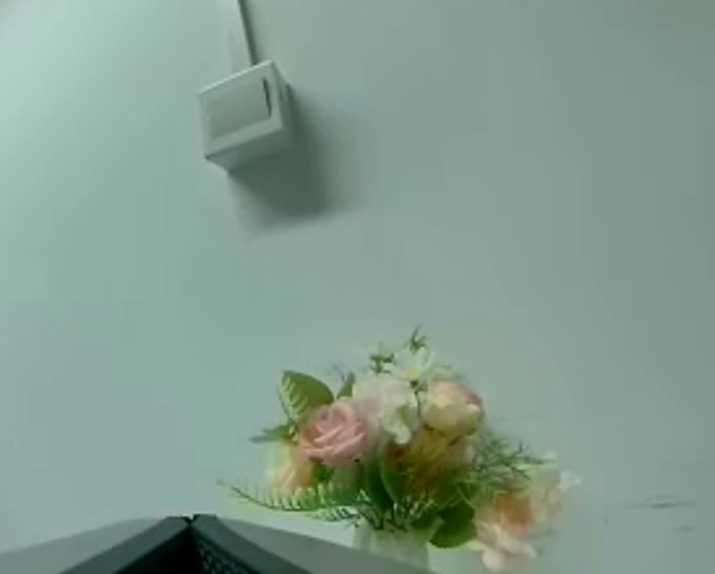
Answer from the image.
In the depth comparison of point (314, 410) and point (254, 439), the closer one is point (314, 410).
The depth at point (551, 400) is 315 millimeters.
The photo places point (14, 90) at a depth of 543 millimeters.
